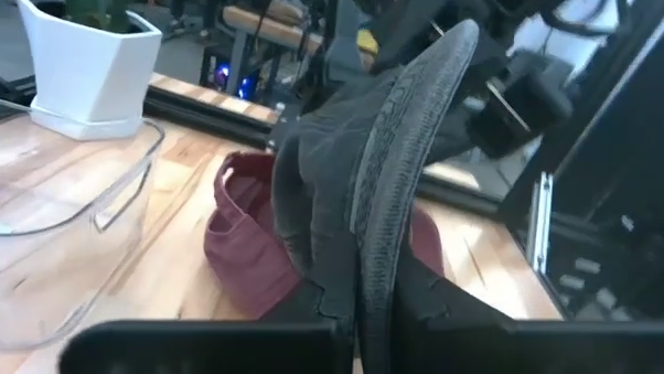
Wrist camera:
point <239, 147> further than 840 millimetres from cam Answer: No.
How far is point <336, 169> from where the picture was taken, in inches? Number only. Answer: 4.6
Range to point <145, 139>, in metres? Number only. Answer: 0.492
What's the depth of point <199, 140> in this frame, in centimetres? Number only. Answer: 53.7
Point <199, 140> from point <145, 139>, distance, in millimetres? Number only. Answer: 74
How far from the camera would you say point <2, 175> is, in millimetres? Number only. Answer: 352
